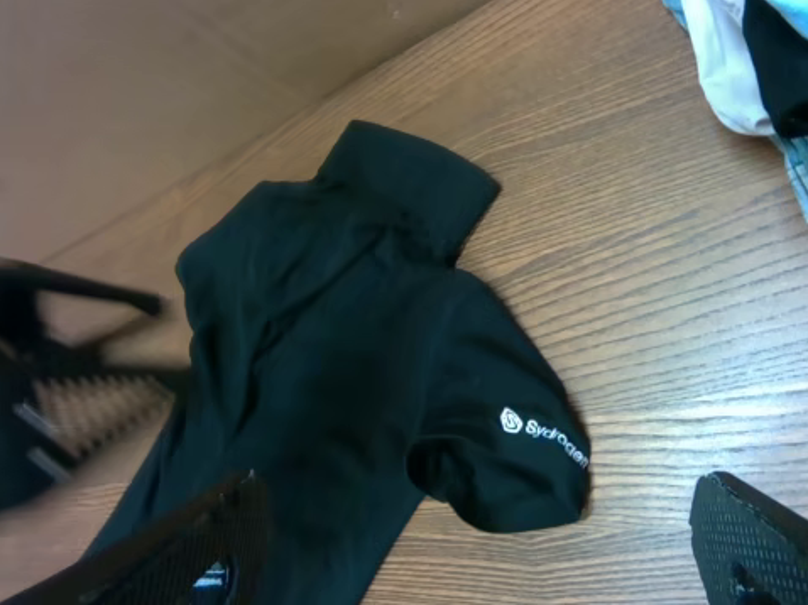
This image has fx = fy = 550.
What left-right shift would put the TCP in line with the dark fabric at (365, 357)? Give it in cm.
Left 9.9 cm.
Tool tip moves 20 cm along its heading. Still short of the dark fabric at (365, 357) afterwards? Write 1 for yes and 0 for no.
1
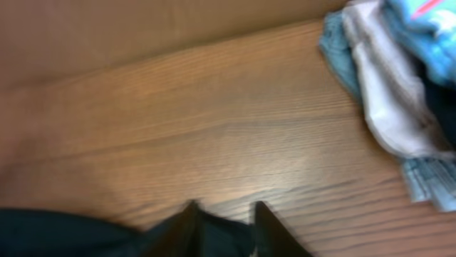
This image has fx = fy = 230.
What left-right shift would put the TCP in line with the fabric at (40, 233)? Give it in cm.
Left 26.6 cm.
Tool tip moves 38 cm along its heading. Still short of the fabric at (40, 233) afterwards? Write 1 for yes and 0 for no.
0
